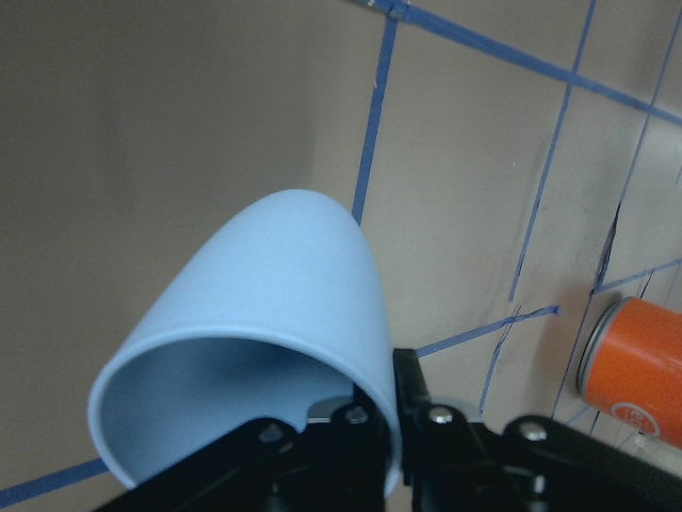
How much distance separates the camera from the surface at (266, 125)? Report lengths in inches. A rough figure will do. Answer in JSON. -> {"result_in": 9}
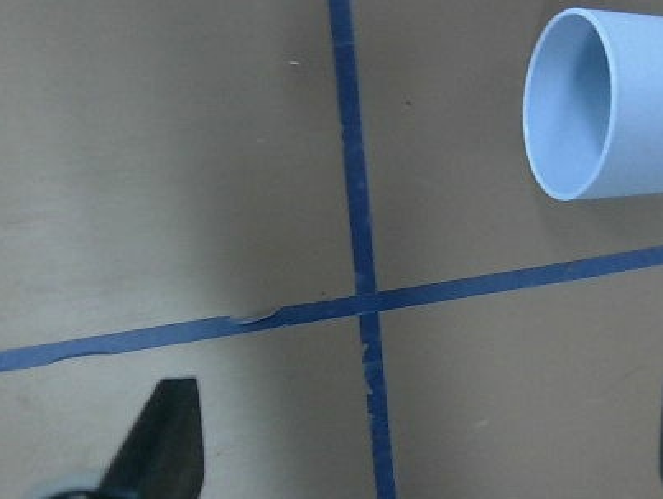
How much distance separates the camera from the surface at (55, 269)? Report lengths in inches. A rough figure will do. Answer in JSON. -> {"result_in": 14}
